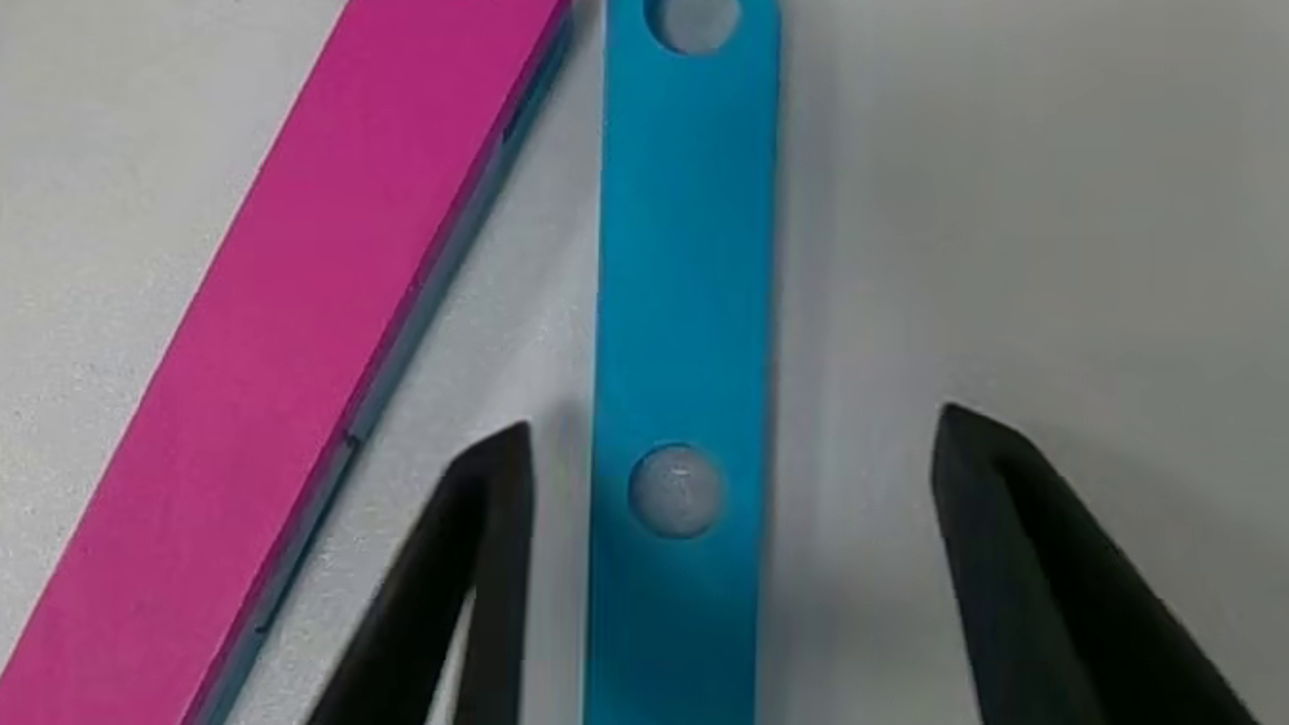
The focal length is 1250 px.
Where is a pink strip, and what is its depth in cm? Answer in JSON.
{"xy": [247, 417], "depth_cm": 12.7}
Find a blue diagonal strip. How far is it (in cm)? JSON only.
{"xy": [677, 492], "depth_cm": 13.2}
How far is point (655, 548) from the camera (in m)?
0.128
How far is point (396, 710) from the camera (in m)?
0.109
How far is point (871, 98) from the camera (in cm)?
13.5
